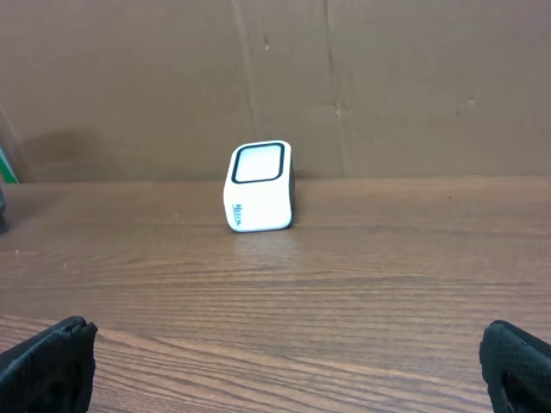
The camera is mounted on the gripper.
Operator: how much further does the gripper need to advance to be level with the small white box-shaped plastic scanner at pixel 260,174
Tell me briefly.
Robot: The small white box-shaped plastic scanner at pixel 260,174: 42.2 cm.
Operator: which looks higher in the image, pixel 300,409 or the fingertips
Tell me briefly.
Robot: The fingertips are higher in the image.
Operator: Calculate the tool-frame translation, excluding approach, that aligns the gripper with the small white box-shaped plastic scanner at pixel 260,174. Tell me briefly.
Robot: The gripper should go 5.5 cm left and 12.0 cm down.
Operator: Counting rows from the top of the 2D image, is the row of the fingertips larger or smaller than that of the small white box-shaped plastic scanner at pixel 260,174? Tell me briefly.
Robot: The row number is larger for the fingertips.
